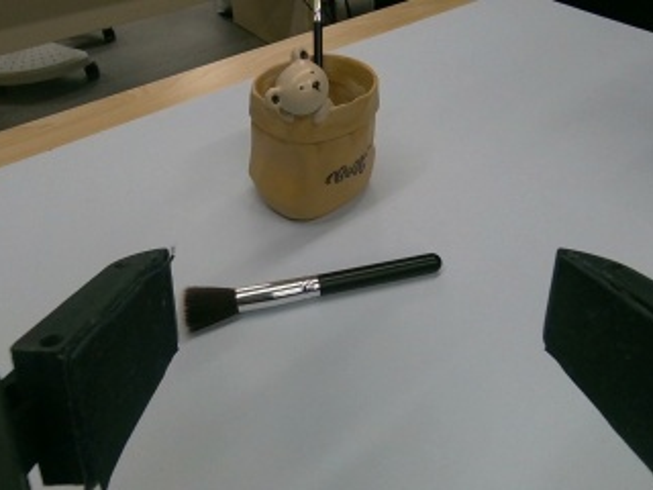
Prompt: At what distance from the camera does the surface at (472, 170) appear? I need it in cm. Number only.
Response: 32.9

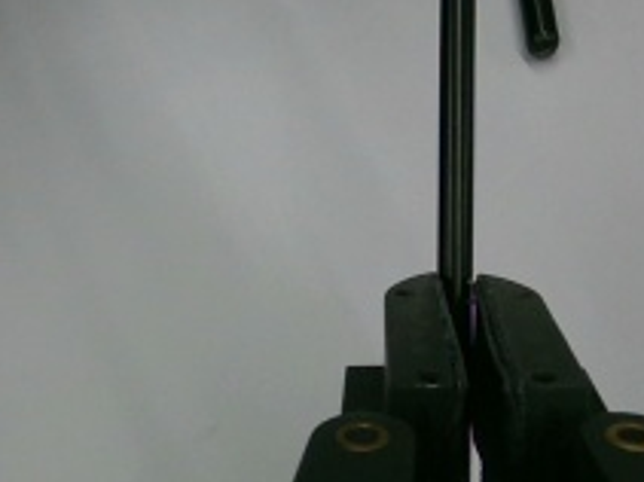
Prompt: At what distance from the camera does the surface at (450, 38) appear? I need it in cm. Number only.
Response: 9.0

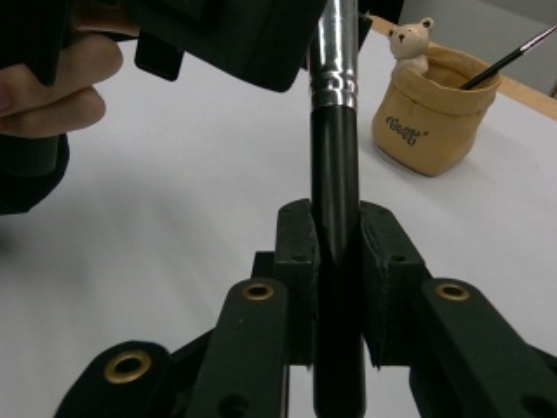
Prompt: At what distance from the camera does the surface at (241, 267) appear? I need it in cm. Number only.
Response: 23.7

